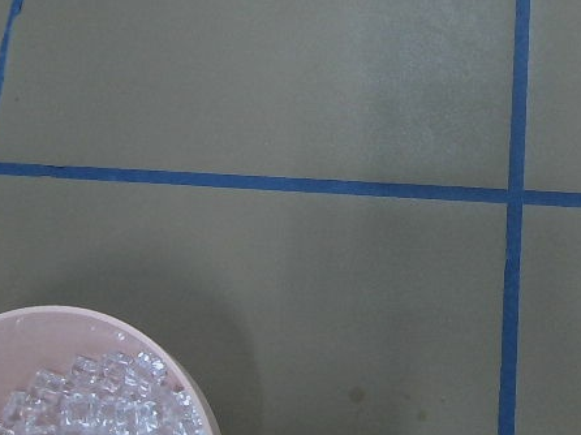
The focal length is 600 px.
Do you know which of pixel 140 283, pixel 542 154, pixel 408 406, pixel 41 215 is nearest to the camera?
pixel 408 406

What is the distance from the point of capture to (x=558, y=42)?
42.8 cm

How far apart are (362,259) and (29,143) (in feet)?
0.902

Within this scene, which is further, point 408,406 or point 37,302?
point 37,302

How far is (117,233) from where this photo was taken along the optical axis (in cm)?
45.1

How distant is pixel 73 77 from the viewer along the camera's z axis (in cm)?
49.5

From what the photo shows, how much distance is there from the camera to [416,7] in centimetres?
45.7

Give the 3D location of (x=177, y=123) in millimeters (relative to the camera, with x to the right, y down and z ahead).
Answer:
(-84, -71, 467)

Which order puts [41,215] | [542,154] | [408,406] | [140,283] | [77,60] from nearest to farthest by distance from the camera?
1. [408,406]
2. [542,154]
3. [140,283]
4. [41,215]
5. [77,60]

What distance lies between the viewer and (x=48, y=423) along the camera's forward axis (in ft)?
1.265

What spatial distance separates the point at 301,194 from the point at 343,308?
0.087m

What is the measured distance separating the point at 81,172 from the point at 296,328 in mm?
205

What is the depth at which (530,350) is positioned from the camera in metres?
0.374

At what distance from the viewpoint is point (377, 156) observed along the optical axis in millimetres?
430

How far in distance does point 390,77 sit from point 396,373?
21.4cm

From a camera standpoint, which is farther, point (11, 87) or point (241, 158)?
point (11, 87)

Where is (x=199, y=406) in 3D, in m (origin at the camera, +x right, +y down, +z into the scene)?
(-0.047, 0.099, 0.315)

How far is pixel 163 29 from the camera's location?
1.615 ft

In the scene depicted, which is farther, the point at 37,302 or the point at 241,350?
the point at 37,302

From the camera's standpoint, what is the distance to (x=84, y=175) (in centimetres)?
47.0

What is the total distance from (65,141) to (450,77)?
29.4 centimetres

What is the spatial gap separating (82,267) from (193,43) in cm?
19.1

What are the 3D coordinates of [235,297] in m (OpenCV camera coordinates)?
(-0.038, 0.056, 0.422)
